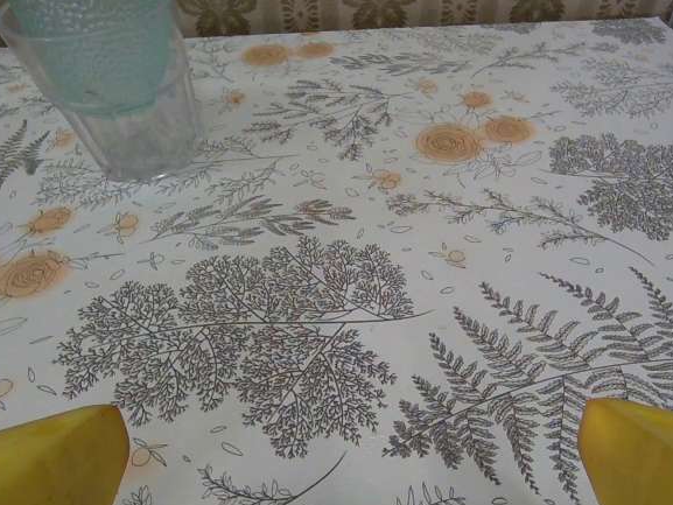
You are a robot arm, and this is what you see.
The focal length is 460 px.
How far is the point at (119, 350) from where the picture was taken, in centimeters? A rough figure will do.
20 centimeters

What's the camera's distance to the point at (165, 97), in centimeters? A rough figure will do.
24 centimeters

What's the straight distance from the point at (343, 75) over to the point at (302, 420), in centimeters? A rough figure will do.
26 centimeters

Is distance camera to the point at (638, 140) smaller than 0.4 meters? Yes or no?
Yes

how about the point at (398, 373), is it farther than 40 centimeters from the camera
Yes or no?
No

